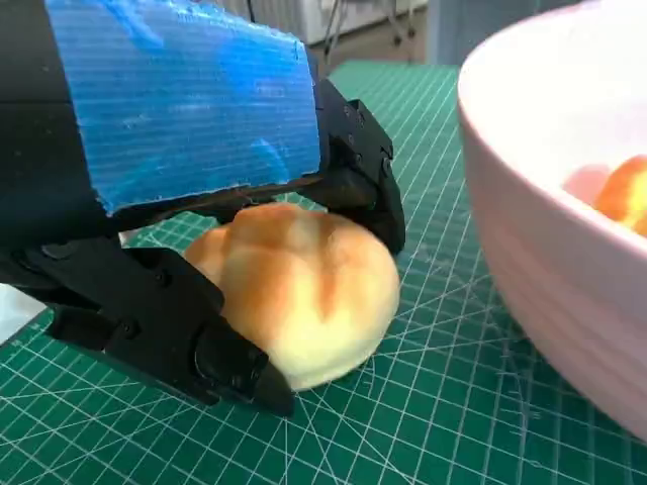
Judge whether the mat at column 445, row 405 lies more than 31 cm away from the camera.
no
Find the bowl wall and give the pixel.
column 546, row 263
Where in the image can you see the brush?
I don't see the brush anywhere in the frame.
